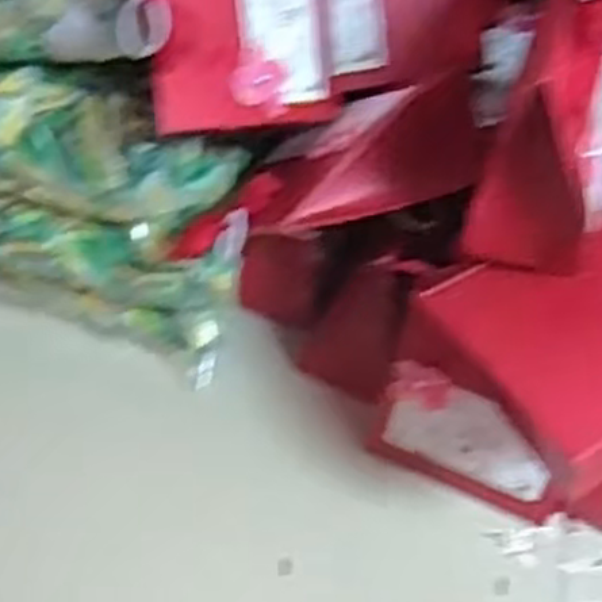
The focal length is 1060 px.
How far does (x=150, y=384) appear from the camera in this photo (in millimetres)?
898

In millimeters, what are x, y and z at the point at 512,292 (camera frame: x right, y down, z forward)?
(135, -5, 709)

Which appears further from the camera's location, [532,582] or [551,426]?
[532,582]

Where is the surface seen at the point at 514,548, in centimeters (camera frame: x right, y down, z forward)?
(16.0, 18.8, 82.4)

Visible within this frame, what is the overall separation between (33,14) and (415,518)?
467mm

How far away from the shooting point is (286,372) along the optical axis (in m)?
0.906

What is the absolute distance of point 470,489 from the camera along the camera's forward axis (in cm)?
84.2

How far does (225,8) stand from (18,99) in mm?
170

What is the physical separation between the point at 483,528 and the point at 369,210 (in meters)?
0.275

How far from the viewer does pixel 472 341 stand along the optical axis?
70.8 centimetres

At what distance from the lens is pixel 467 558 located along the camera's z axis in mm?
812

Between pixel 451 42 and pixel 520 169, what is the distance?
0.184m

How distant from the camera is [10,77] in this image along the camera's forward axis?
0.755 metres

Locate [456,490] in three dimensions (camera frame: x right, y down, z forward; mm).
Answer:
(120, 149, 847)

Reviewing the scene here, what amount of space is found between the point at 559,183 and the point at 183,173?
264 millimetres

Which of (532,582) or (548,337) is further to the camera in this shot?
(532,582)

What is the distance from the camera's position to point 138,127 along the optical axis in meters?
0.722

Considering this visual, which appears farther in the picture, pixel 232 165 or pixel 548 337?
pixel 232 165

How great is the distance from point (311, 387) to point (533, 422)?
10.12 inches

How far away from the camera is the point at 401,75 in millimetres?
795

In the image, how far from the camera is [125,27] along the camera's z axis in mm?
655
